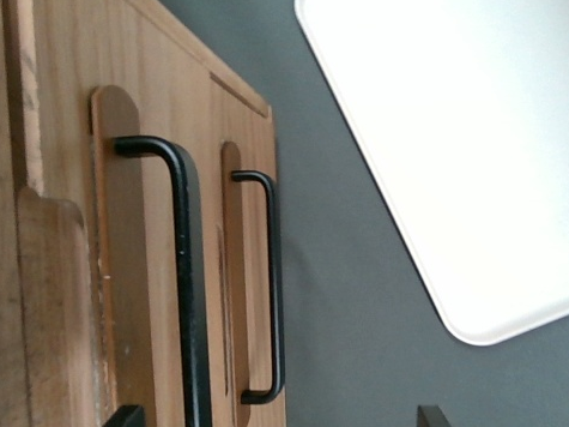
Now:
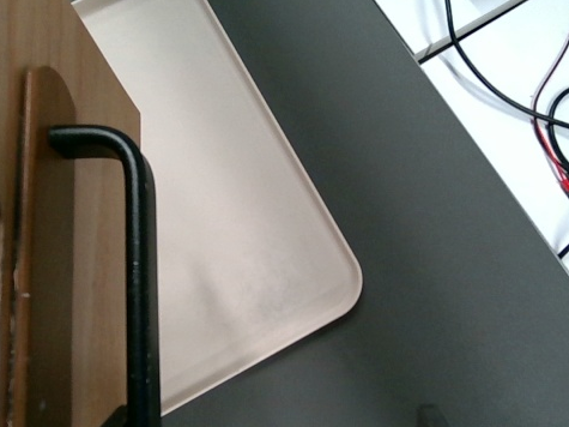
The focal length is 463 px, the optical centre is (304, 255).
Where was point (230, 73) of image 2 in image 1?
out of view
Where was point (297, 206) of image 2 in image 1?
out of view
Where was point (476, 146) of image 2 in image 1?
out of view
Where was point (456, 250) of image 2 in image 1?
out of view
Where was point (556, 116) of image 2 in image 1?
out of view
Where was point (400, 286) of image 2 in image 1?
out of view
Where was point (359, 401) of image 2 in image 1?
out of view
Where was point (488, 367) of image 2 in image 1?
out of view
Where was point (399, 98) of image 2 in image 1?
out of view
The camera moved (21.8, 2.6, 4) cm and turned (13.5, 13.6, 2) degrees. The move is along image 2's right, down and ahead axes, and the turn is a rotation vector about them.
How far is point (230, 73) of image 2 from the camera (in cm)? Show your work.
In image 1: out of view, so can't triangulate
Depth ≈ 42.8 cm
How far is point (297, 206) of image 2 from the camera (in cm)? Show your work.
In image 1: out of view, so can't triangulate
Depth ≈ 40.8 cm
